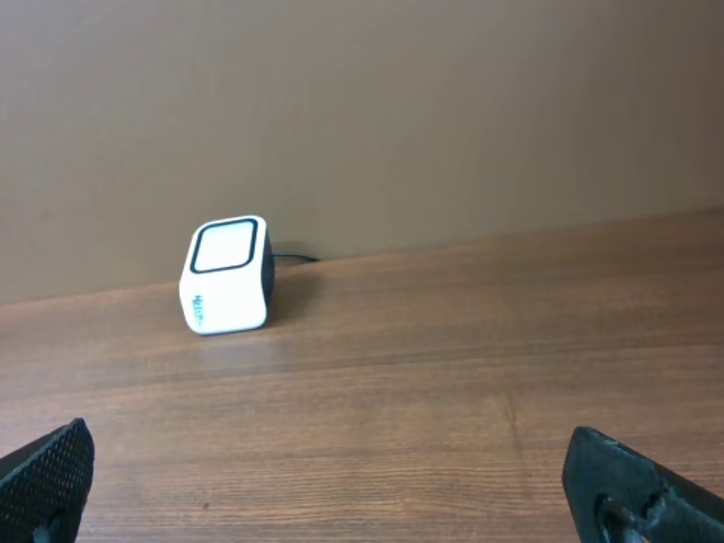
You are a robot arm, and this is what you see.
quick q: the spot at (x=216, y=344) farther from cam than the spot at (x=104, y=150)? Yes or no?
no
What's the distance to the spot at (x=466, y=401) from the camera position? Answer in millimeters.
372 millimetres
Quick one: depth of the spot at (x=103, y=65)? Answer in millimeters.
541 millimetres
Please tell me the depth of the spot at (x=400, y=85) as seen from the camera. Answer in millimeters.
549 millimetres
